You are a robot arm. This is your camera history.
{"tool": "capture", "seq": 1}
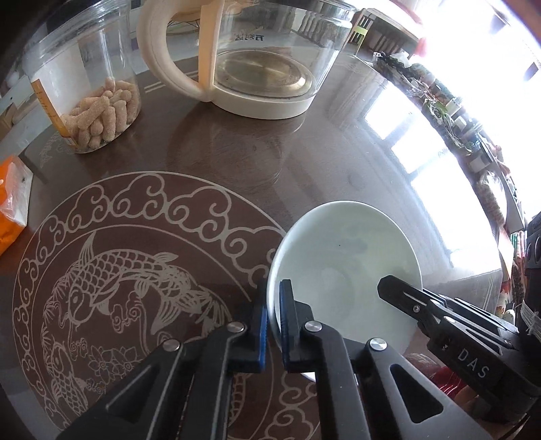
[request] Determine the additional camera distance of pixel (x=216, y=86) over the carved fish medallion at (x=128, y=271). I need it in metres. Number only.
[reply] 0.041
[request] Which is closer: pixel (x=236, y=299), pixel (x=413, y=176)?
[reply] pixel (x=236, y=299)
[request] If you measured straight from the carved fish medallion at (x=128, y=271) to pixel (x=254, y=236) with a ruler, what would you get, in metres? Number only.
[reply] 0.104
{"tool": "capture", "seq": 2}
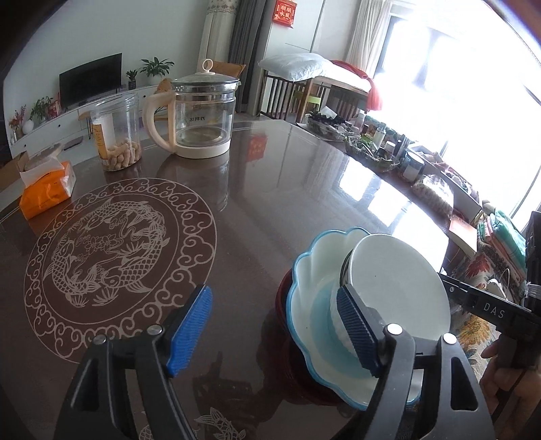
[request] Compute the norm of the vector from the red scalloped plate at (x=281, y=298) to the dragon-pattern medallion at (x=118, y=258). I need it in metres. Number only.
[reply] 0.219
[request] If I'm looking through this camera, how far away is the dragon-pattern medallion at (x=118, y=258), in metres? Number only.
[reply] 0.222
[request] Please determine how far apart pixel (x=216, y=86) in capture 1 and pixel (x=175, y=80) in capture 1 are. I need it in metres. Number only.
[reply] 0.045
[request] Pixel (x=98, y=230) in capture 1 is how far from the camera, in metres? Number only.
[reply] 0.131
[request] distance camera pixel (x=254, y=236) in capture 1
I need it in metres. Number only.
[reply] 0.162
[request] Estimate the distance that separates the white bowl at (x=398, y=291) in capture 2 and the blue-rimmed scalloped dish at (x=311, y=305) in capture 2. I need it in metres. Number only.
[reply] 0.080
